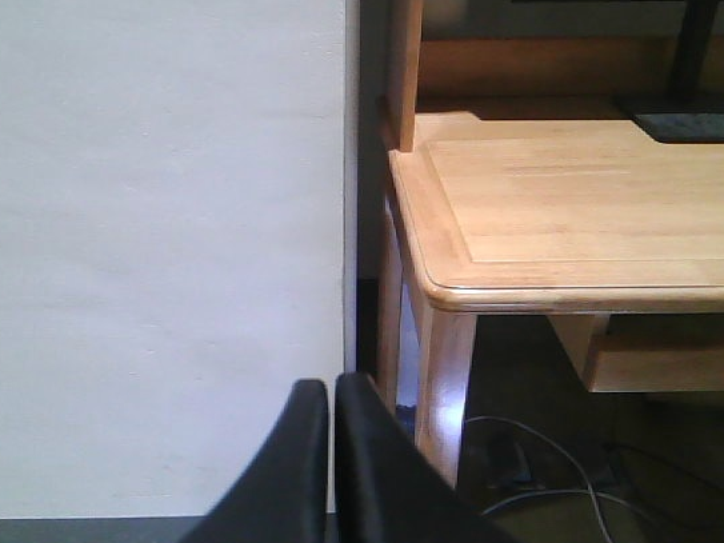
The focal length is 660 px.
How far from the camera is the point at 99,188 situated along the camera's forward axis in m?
0.764

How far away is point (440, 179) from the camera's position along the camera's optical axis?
700mm

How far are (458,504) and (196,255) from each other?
0.771m

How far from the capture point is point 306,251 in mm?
821

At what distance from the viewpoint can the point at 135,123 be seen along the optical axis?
726mm

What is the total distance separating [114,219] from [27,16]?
0.239m

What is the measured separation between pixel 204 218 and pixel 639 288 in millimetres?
489

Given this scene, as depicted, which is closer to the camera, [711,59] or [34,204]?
[34,204]

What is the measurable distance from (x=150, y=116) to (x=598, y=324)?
1.662 feet

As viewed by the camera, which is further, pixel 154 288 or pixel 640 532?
pixel 640 532

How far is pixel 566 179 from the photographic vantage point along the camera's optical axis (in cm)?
70.2

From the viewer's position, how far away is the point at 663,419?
1454 millimetres

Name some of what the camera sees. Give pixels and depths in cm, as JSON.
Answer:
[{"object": "pale wall", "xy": [130, 232], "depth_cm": 79.6}]

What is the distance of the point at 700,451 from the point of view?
4.539ft

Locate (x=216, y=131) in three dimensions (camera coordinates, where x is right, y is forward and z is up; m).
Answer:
(-0.163, 0.735, 0.158)

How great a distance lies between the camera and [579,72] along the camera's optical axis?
3.110ft

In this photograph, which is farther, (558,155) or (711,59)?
(711,59)

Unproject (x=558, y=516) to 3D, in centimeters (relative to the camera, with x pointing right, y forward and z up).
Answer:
(35.4, 123.9, -44.5)
